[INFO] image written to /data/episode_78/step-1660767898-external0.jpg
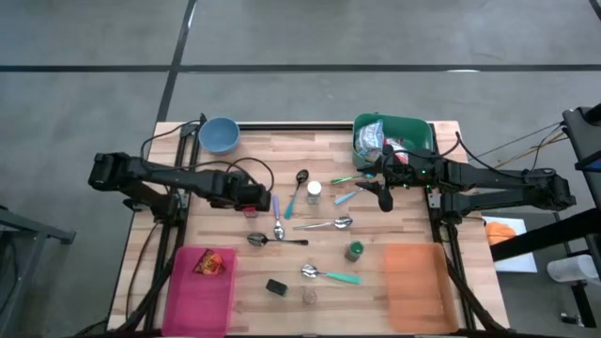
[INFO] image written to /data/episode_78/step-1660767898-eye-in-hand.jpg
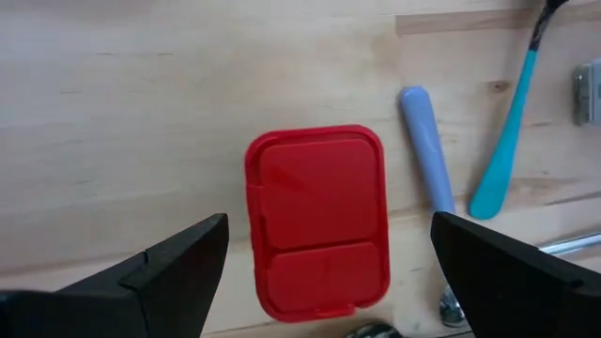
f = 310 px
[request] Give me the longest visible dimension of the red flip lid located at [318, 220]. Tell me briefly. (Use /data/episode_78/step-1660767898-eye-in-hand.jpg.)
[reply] Maybe 6.6 centimetres.
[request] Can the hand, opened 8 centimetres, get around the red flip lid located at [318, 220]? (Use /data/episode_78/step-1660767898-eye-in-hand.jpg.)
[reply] Yes
